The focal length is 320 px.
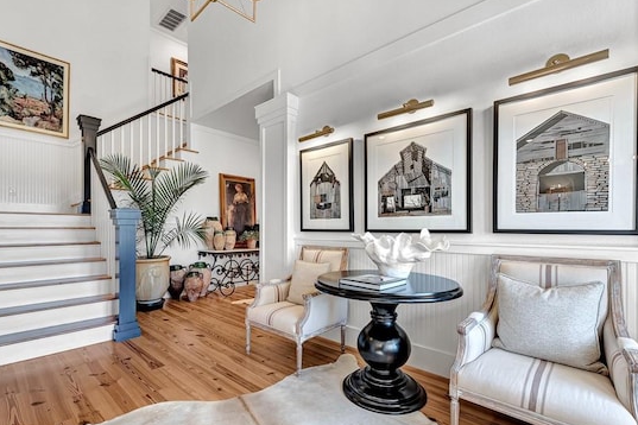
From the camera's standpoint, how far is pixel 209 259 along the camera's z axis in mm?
5408

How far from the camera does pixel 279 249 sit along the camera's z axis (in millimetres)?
3599

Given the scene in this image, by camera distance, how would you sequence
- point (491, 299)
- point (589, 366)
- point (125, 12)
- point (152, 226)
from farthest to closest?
1. point (125, 12)
2. point (152, 226)
3. point (491, 299)
4. point (589, 366)

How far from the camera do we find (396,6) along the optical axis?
2.72m

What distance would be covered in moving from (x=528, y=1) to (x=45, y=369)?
4339mm

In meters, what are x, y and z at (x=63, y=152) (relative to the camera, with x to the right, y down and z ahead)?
(-4.04, -0.94, 5.04)

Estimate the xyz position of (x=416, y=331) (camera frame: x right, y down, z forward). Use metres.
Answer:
(0.78, 0.96, 2.55)

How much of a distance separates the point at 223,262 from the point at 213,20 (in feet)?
12.0

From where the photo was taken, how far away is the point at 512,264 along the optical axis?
6.61ft

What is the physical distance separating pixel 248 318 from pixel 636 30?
10.3 feet

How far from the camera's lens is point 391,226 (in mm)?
2722

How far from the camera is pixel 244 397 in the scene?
204cm

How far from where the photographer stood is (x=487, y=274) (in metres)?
2.21

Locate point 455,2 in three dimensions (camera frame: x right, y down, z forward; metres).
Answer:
(0.98, -1.50, 2.42)

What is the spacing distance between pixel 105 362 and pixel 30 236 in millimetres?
2192

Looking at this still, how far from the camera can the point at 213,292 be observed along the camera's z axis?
5147 mm

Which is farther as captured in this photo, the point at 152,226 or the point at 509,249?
the point at 152,226

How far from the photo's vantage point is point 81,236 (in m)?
4.02

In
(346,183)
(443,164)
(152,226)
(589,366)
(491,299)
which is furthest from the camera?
(152,226)

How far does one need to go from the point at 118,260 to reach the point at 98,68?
160 inches

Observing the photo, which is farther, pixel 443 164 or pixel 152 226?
pixel 152 226

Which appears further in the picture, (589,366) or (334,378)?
(334,378)

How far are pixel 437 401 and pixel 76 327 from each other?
3.20 m
